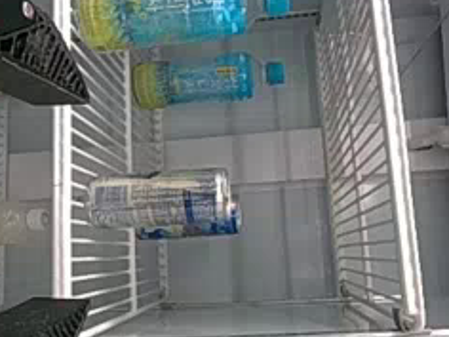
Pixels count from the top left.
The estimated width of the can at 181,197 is 4.7 centimeters.
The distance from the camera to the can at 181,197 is 38.8 centimeters.
